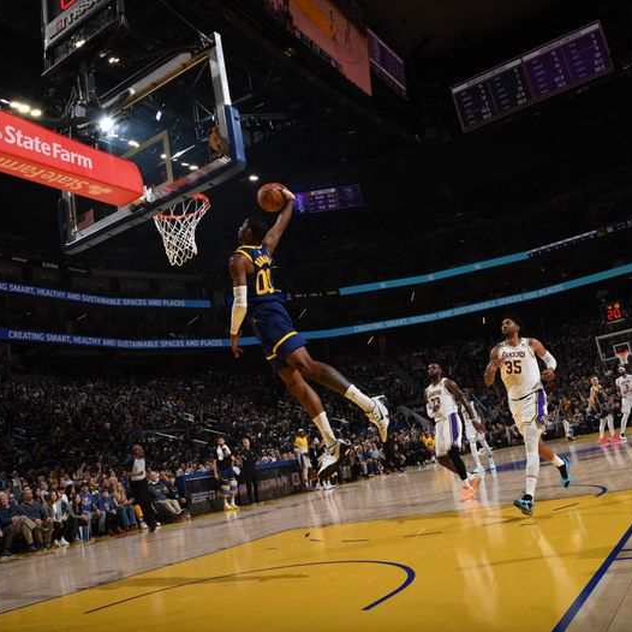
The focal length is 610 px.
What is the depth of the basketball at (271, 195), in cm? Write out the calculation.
Edge pixels: (271, 182), (271, 213)
Actual size: about 26.8 cm
Size in the image = 213 - 182 = 31 px
Distance = focal length * actual size / size in the image = 610 * 26.8 / 31 = 527.4 cm
